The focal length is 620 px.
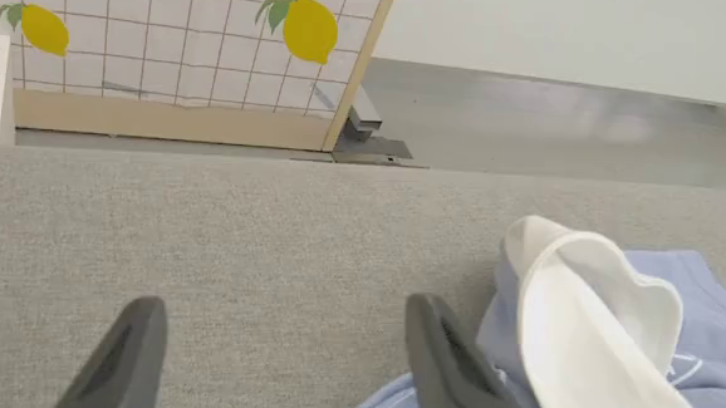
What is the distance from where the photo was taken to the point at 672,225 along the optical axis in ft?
1.56

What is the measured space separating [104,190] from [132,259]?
2.14 inches

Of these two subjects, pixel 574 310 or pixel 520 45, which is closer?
pixel 574 310

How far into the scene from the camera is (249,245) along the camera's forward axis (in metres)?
0.29

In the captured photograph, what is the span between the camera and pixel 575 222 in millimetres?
425

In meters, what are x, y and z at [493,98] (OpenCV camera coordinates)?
(0.257, -0.211, 1.327)

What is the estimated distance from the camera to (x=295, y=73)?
0.88 meters

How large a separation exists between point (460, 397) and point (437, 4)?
1.08 meters

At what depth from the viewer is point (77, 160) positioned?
12.23 inches

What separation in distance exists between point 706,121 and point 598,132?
41.4cm

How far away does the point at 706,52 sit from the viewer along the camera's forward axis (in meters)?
1.40

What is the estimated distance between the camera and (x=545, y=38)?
1.23m

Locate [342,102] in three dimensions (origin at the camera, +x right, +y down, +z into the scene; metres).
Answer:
(-0.033, -0.152, 0.943)

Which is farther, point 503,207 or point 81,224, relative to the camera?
point 503,207

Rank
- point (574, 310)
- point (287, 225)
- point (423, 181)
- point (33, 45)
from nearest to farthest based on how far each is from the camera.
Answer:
1. point (574, 310)
2. point (287, 225)
3. point (423, 181)
4. point (33, 45)

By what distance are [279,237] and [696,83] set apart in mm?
1398

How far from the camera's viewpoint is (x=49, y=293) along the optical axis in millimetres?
231

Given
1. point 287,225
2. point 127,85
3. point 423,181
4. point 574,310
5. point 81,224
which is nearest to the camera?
point 574,310

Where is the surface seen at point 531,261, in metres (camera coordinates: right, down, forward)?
(0.064, 0.022, 0.246)

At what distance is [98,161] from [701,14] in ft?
4.30

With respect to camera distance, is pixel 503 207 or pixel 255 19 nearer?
pixel 503 207

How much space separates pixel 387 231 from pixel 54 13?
57.4 cm

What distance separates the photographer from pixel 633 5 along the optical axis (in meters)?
1.24
